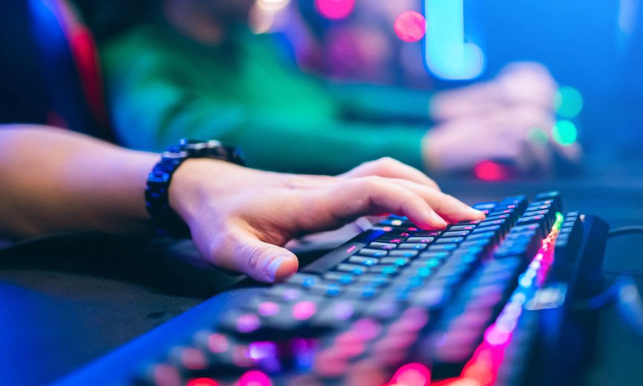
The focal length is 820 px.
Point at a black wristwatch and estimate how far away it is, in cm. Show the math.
Position in the image: (166, 175)
Edges: (153, 219), (211, 140)
Size in the image = √((211 − 153)² + (219 − 140)²) = 98 px
Actual size ≈ 5.5 cm
Distance from the camera = focal length × actual size ÷ size in the image = 820 × 5.5 ÷ 98 = 46.0 cm
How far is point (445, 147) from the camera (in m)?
0.676
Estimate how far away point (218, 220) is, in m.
0.433
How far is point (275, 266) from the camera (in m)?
0.388
